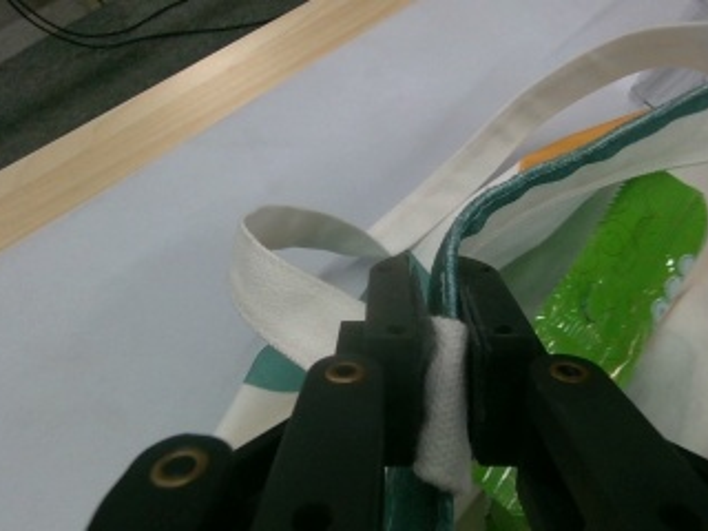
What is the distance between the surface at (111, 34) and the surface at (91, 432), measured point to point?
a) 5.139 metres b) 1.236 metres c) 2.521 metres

b

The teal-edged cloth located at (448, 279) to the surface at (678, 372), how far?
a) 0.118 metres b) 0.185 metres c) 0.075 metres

b

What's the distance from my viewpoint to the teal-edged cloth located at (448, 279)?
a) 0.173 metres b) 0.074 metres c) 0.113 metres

c

